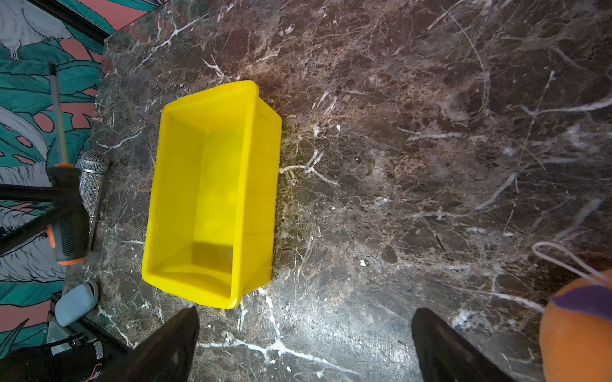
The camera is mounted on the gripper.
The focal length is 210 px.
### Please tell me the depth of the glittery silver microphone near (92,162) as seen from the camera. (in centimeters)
49.1 centimeters

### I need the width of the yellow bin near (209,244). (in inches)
6.9 inches

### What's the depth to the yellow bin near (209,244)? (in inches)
13.2 inches

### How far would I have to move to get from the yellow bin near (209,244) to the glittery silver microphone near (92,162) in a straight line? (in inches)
15.6 inches

